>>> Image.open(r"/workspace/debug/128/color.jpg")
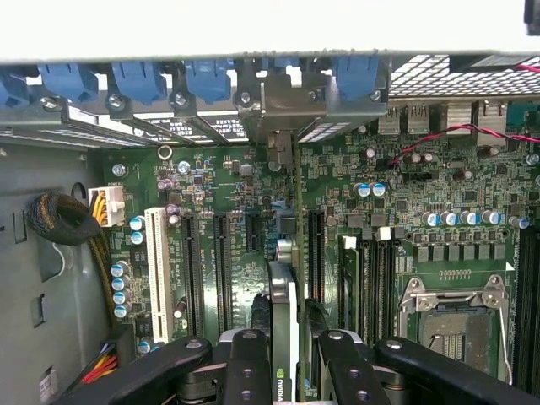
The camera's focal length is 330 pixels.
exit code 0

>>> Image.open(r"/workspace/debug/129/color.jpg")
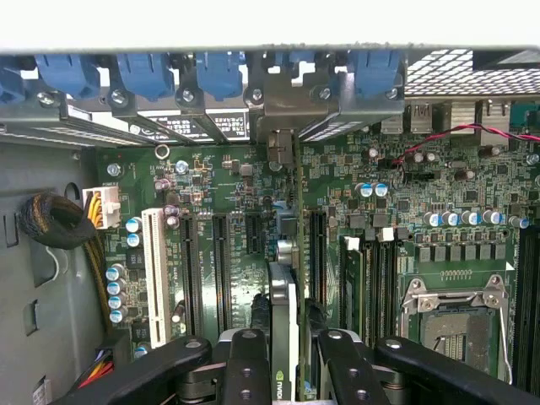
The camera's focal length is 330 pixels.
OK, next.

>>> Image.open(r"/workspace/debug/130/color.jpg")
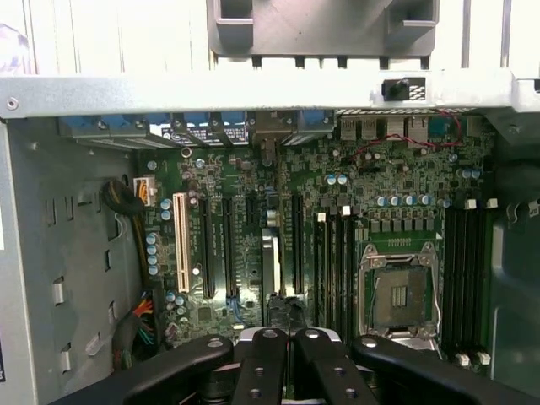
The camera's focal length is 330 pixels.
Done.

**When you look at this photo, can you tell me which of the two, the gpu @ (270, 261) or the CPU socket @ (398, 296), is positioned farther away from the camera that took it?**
CPU socket

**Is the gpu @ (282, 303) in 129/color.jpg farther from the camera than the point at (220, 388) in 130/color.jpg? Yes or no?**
Yes

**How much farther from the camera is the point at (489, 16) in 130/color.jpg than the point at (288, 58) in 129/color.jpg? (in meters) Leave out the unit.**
0.219

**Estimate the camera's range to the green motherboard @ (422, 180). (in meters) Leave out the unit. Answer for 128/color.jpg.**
0.208

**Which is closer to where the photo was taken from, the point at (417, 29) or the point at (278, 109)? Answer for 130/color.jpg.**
point at (278, 109)

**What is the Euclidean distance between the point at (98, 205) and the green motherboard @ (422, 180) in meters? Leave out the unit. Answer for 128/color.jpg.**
0.194

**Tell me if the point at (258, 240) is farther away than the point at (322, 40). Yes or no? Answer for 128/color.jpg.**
Yes

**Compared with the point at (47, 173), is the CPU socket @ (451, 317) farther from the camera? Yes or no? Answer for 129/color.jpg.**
Yes

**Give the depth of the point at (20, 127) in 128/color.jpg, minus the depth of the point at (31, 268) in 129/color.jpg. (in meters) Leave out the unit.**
-0.046

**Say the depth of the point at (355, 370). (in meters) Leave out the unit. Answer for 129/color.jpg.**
0.084

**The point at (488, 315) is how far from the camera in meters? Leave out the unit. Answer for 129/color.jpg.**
0.225

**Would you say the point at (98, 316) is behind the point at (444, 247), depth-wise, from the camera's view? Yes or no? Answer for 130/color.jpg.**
No

